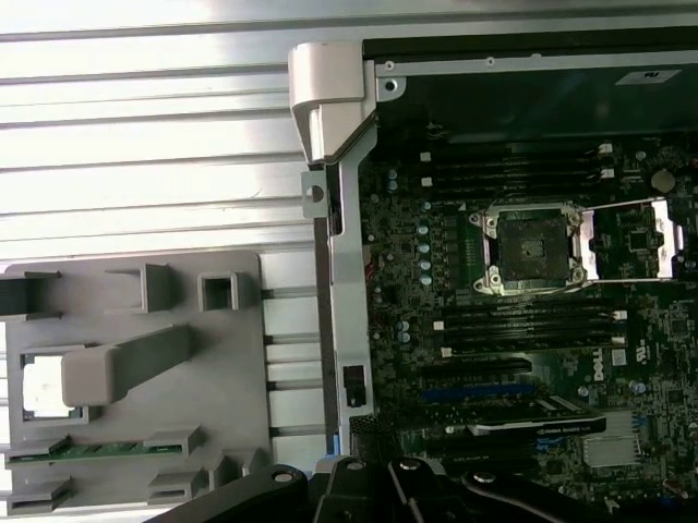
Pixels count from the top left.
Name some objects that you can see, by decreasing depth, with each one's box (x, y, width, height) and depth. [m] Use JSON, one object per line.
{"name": "gray plastic tray", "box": [4, 252, 265, 261], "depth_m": 0.367}
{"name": "green computer motherboard", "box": [360, 134, 338, 376], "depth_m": 0.356}
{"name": "silver heatsink", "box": [583, 411, 57, 58], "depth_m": 0.352}

